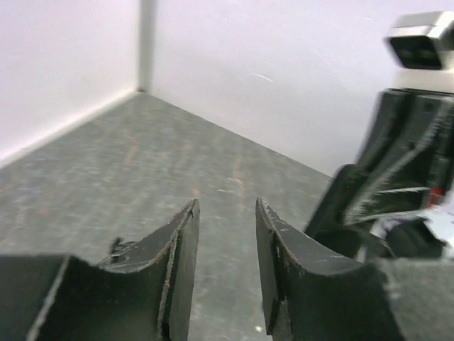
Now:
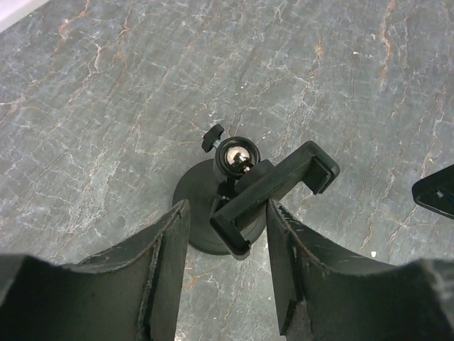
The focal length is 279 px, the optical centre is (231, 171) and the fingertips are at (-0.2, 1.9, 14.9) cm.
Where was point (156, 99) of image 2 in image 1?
[73, 240]
